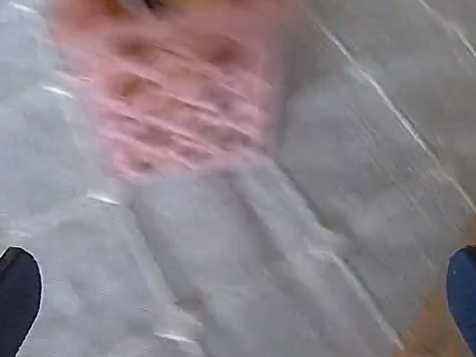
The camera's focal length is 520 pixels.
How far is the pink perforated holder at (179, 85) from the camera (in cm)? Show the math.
Real span ≈ 7.0 cm
Edges: (82, 84), (282, 32)
Span in the image = √((282 - 82)² + (84 - 32)²) = 207 px
Depth = focal length · real span / span in the image = 520 · 7.0 / 207 = 17.6 cm
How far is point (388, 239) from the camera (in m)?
0.218
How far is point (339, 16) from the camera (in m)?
0.294
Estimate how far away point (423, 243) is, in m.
0.217
